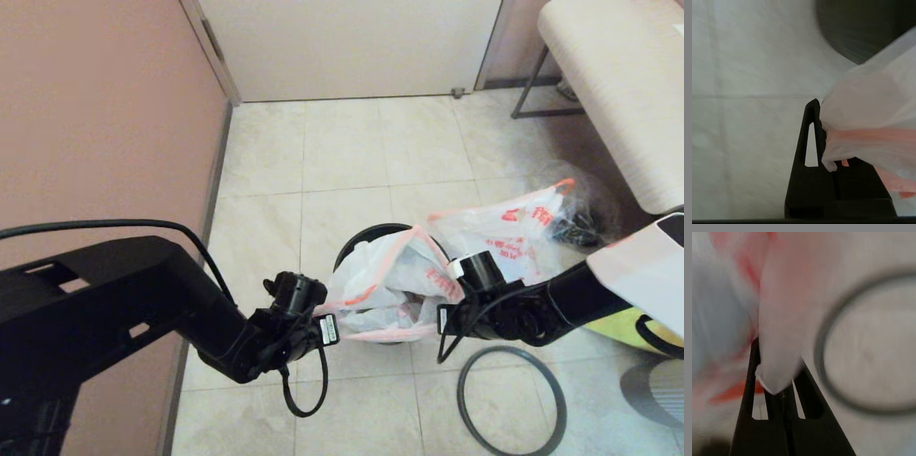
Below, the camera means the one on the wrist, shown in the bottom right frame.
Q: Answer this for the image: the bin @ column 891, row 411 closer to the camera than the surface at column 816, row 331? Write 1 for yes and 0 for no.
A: 0
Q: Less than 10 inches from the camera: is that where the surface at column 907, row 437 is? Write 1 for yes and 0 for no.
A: 0
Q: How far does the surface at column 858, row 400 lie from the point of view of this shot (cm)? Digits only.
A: 44.6
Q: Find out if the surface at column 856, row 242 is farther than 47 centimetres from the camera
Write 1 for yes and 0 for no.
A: 0
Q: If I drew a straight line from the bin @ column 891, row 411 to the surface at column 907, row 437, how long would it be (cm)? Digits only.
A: 6.8
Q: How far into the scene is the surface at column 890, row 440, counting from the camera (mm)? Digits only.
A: 487
